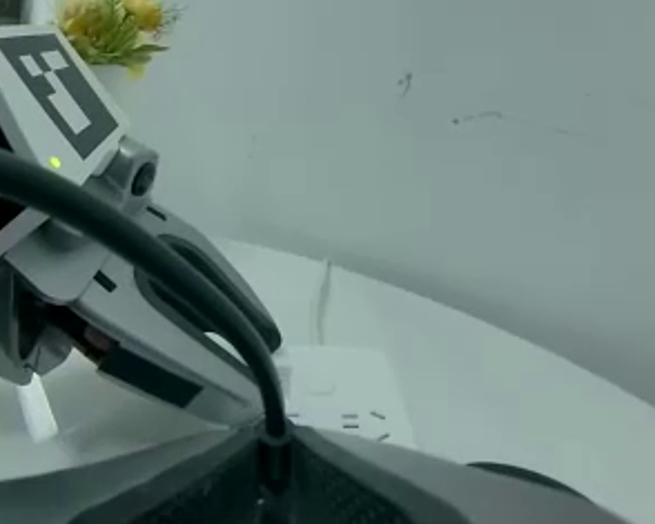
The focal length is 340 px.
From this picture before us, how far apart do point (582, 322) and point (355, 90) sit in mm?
335

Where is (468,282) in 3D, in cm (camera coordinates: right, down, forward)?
(14.7, 2.1, 34.5)

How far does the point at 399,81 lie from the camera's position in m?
0.335

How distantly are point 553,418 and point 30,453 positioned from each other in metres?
0.342

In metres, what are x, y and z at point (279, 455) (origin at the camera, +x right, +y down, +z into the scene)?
(-0.014, 0.064, 0.101)

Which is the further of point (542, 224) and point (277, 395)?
point (542, 224)

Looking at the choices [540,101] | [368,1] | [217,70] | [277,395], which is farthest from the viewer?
[217,70]

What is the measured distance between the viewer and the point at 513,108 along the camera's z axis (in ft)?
0.909

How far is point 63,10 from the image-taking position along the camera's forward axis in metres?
0.231

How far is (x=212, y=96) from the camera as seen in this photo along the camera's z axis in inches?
20.82

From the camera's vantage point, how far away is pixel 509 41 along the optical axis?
26.0cm

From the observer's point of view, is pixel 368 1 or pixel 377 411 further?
pixel 368 1

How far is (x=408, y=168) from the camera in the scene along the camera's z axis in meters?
0.357

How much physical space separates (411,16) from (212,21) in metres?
0.367

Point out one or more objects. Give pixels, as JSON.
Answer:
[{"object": "plug", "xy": [270, 480]}]

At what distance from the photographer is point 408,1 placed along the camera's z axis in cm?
30.0

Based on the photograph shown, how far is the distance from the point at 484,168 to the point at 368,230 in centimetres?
15.0

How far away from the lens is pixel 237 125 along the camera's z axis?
1.671 feet
